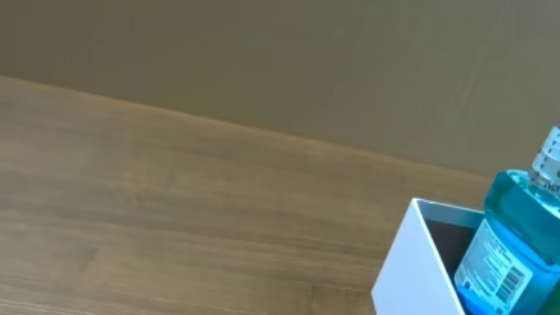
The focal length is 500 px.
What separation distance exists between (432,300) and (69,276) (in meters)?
0.24

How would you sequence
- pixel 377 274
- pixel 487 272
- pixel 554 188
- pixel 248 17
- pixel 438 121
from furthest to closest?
pixel 438 121
pixel 248 17
pixel 377 274
pixel 487 272
pixel 554 188

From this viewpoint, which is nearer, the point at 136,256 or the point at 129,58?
the point at 136,256

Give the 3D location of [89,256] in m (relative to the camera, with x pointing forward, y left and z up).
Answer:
(0.357, 0.137, -0.071)

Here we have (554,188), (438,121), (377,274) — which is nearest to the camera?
(554,188)

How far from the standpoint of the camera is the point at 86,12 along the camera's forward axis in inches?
22.28

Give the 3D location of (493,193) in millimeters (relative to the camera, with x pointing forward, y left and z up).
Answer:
(332, -145, -25)

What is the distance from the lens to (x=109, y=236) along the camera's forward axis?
1.248ft

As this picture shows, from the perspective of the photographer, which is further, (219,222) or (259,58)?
(259,58)

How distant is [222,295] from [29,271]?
0.13 m

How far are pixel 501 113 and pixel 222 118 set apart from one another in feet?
1.16

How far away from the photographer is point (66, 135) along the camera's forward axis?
502 mm

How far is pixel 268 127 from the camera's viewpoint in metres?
0.63

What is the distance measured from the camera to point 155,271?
1.171ft

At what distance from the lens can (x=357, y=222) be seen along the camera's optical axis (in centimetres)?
48.2

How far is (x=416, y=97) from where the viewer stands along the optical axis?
61.6cm

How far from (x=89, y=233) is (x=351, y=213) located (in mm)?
246

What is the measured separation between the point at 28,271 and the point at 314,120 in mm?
385

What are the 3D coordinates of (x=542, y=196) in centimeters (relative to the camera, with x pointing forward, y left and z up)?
(29.4, -15.9, -2.4)

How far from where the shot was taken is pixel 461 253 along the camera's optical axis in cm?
37.4

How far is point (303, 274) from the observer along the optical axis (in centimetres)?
39.3

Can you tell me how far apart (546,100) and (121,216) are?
0.53 metres

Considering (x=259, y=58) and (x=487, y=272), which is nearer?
(x=487, y=272)
